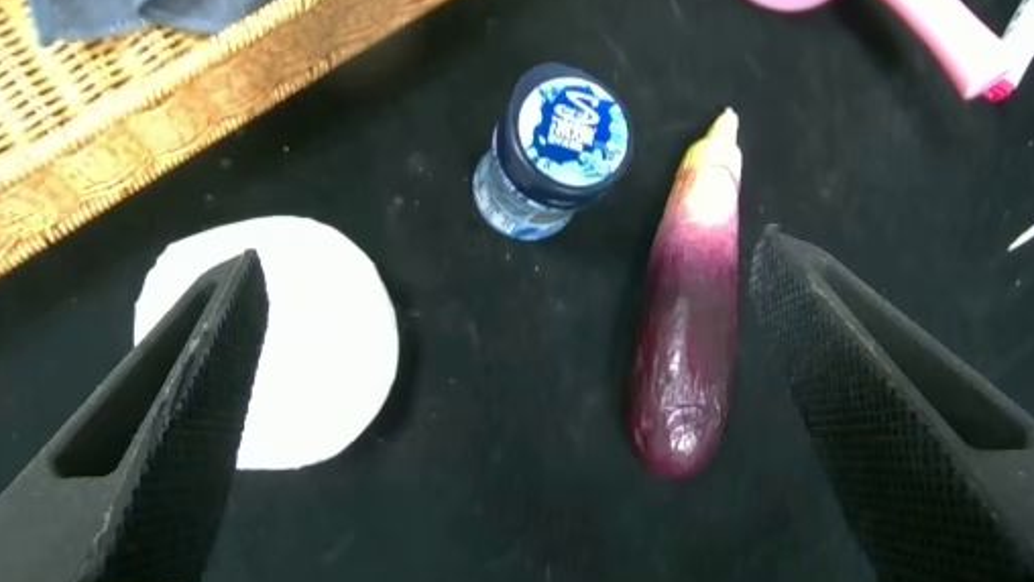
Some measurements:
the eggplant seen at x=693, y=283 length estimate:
16.1 centimeters.
